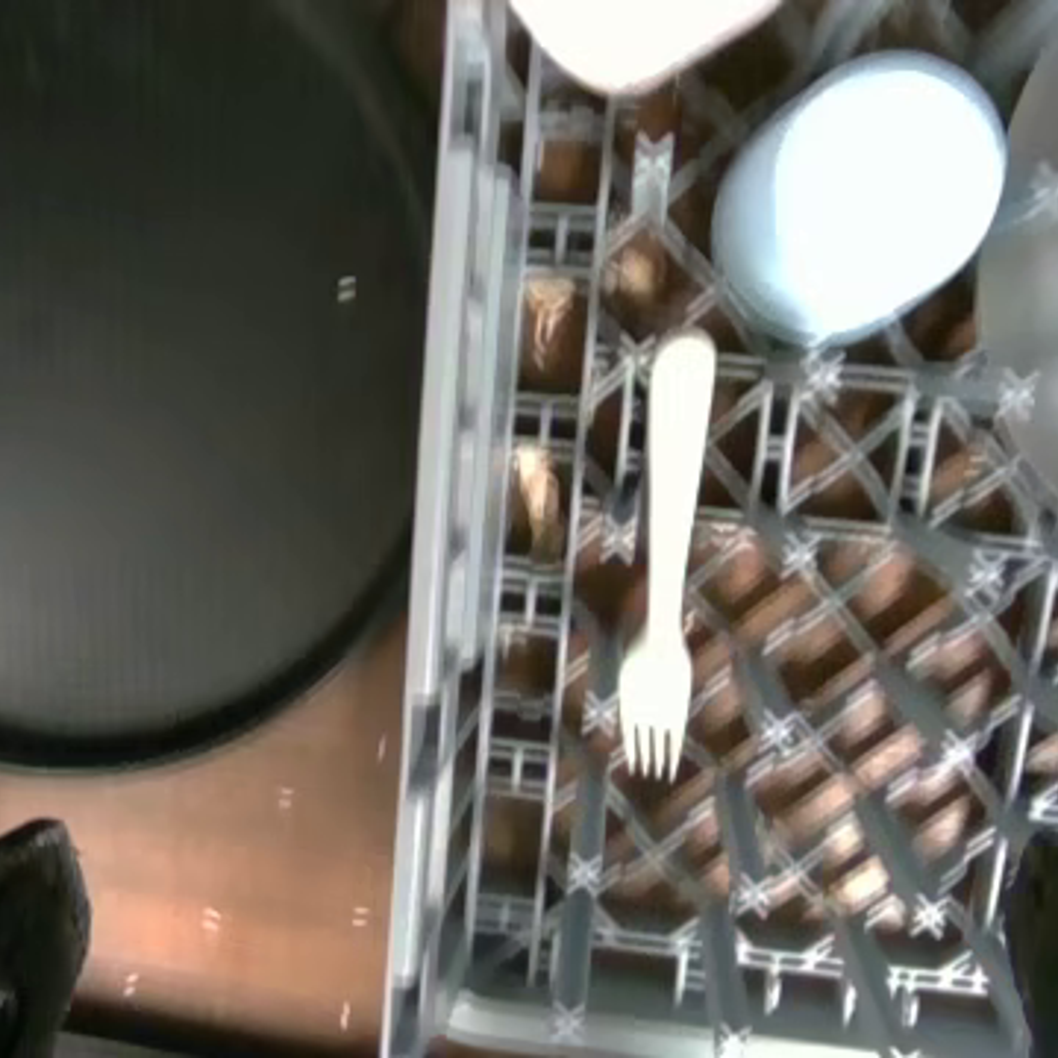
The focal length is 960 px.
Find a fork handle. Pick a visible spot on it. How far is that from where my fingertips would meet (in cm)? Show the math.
Where the fingertips would meet: pixel (530, 878), depth ≈ 9.5 cm
Fork handle: pixel (689, 354), depth ≈ 32.3 cm
Ahead = object depth − fingertip depth = 32.3 − 9.5 = 22.8 cm
Right of the fingertips ≈ 5.3 cm
Down from the fingertips ≈ -9.3 cm
Distance = √(ahead² + right² + down²) = √(22.8² + 5.3² + (-9.3)²) = 25.2 cm
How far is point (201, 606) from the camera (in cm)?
39.3
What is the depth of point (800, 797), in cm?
37.5
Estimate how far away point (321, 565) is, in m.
0.384
